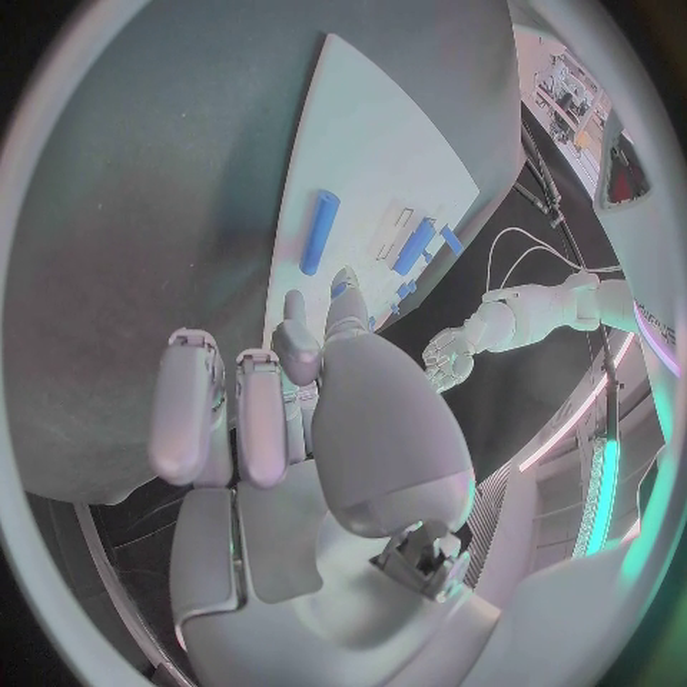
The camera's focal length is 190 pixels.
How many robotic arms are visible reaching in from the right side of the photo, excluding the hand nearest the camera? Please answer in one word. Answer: One
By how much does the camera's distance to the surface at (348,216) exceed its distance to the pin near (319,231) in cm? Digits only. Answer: 3
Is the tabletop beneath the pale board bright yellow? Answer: No, the tabletop beneath the pale board is grey.
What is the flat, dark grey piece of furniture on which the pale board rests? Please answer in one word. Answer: Table
